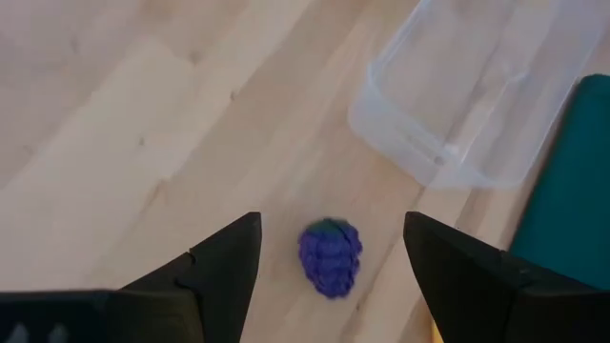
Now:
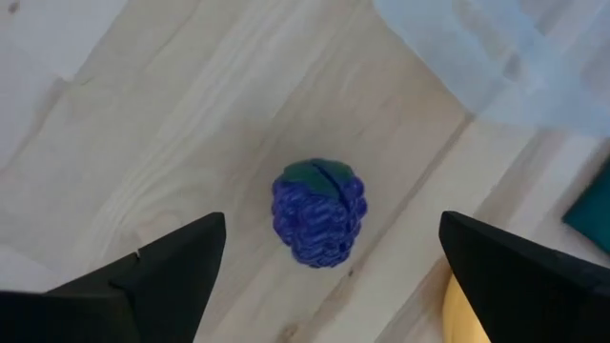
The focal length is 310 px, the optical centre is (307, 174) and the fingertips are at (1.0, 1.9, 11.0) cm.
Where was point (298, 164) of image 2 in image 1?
[315, 219]
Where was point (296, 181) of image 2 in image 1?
[316, 228]
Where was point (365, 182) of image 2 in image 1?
[359, 230]
